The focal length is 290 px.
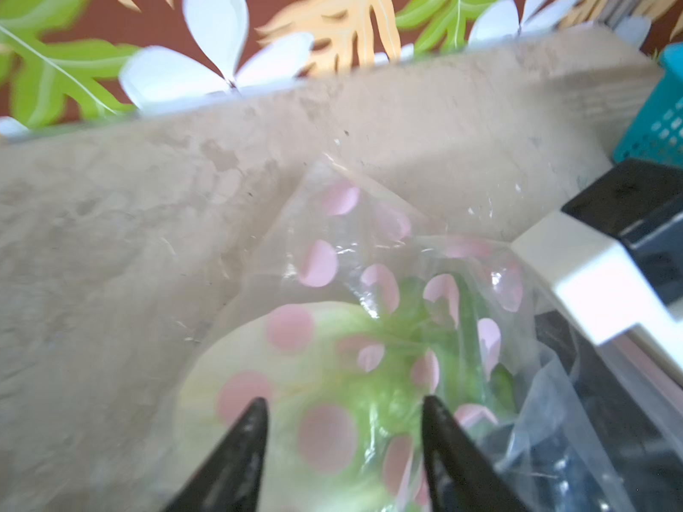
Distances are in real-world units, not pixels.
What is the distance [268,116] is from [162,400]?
11.22 inches

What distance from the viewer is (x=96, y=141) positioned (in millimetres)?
300

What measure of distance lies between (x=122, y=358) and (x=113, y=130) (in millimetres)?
231

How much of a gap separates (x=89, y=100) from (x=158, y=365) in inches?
11.79

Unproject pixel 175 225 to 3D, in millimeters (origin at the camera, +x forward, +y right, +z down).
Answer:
(267, -152, -26)

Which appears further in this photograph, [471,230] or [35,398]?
[471,230]

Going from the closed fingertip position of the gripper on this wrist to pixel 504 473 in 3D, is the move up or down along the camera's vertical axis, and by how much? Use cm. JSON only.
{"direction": "down", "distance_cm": 4.0}

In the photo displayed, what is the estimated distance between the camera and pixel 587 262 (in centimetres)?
7.8

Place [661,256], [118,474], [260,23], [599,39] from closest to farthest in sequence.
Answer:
1. [661,256]
2. [118,474]
3. [260,23]
4. [599,39]

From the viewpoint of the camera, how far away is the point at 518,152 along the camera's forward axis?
1.157ft

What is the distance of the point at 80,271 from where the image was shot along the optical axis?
24.1cm

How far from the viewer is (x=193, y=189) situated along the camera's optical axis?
285 millimetres

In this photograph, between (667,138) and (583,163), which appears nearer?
(667,138)

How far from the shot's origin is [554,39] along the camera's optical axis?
48.7cm

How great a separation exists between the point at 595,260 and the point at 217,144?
332 mm

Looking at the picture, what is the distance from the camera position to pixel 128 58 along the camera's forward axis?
0.309m

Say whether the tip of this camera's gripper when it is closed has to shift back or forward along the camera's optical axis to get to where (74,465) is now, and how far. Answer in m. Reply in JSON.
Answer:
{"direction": "forward", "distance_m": 0.092}

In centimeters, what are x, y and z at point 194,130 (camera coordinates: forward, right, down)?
(31.9, -16.2, -13.0)

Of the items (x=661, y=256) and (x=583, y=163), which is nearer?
(x=661, y=256)

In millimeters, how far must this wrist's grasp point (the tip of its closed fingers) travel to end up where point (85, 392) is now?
216

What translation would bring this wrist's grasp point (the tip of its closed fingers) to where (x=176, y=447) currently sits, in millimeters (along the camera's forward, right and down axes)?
(101, -113, 71)

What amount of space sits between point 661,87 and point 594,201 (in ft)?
1.116

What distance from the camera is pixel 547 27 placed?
51.5 centimetres

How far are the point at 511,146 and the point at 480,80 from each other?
4.87 inches

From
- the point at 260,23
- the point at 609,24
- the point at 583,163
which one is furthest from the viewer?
the point at 609,24

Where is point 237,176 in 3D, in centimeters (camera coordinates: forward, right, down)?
(29.7, -10.6, -7.7)

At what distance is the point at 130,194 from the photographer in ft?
0.908
